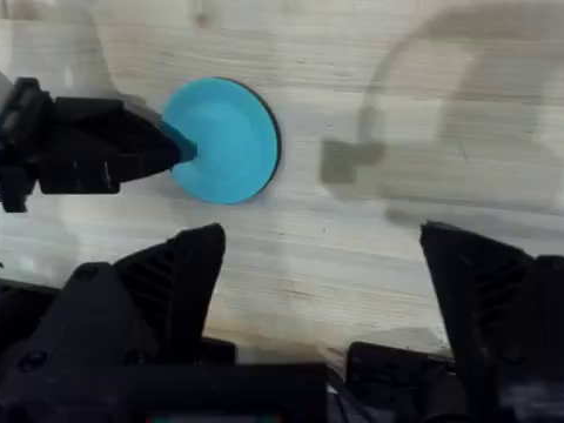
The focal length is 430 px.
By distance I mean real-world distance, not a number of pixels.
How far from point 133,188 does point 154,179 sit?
1.09 inches

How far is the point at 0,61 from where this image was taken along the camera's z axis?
44.7 centimetres

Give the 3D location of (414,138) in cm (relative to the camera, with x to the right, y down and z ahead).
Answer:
(11.1, -6.2, 35.2)

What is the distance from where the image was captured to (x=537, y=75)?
0.311 metres

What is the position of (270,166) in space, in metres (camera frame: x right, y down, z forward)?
(-0.010, -0.041, 0.389)

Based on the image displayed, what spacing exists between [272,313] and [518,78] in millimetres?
313

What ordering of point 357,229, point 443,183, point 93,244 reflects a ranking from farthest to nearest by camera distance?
point 93,244, point 357,229, point 443,183

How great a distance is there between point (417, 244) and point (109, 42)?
33.6cm

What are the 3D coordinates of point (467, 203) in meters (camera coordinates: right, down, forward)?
(0.158, -0.006, 0.356)

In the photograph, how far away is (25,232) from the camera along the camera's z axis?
0.509 m

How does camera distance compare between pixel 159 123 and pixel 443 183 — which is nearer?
pixel 443 183

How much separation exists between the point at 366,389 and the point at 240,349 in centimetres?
14.1

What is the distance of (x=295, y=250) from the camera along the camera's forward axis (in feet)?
1.372

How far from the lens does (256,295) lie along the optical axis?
448 millimetres

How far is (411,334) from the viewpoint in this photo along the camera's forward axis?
1.344 feet

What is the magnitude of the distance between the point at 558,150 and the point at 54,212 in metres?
0.495

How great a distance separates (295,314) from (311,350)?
0.044 metres

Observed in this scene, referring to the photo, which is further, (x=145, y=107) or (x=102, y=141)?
(x=145, y=107)

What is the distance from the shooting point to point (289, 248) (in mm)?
419

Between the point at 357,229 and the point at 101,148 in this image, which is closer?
the point at 101,148

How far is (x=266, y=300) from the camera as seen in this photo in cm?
44.6

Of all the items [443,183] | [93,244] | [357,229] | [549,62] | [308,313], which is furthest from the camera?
[93,244]

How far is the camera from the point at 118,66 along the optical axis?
1.350 feet
